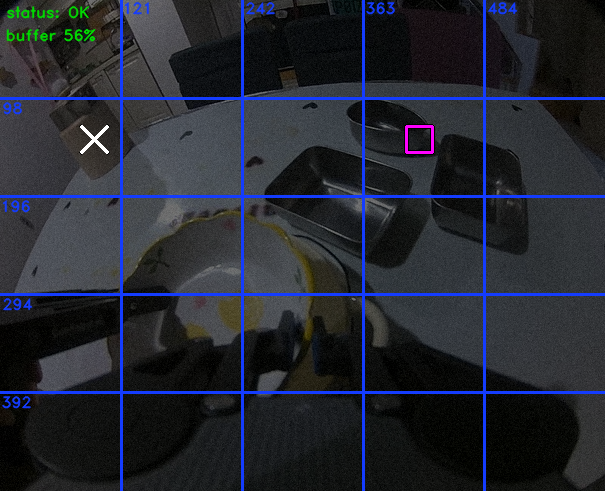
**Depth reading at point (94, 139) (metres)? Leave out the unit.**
0.452

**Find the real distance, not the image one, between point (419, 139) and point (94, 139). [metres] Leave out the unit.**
0.646

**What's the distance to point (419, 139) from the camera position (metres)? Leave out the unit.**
0.349

